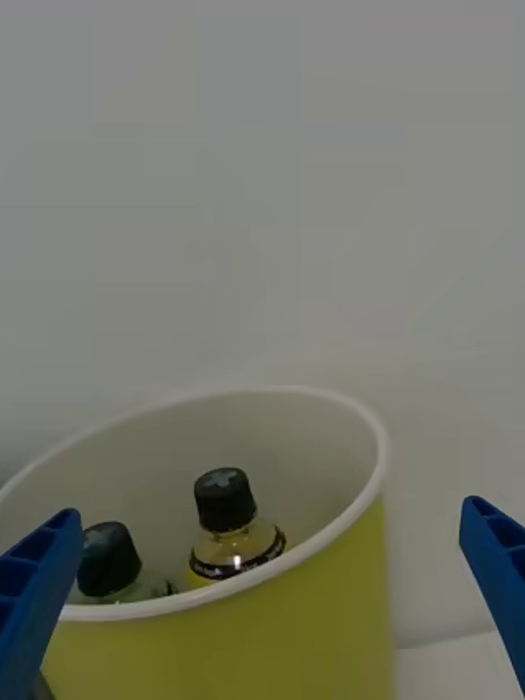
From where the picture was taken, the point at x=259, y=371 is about 0.41 m away.
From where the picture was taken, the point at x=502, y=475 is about 0.45 m away.
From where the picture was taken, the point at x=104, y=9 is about 0.35 m away.
